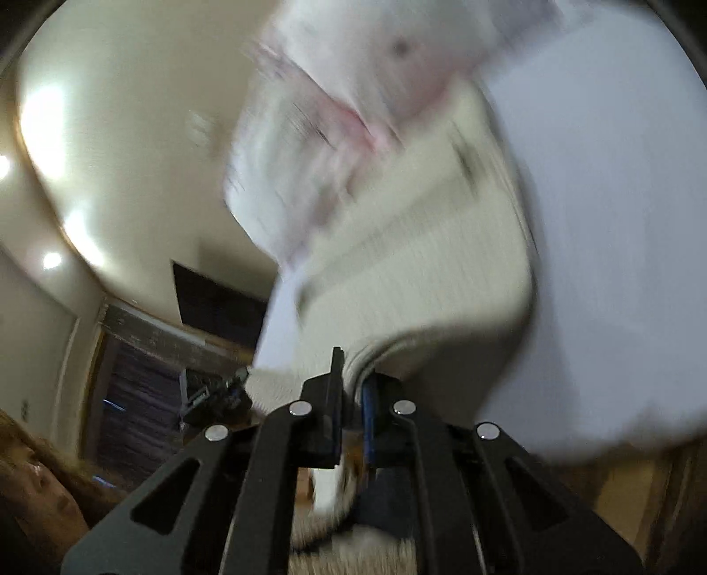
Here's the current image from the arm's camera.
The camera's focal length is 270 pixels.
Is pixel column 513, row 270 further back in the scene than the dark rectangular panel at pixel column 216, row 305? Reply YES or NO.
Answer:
NO
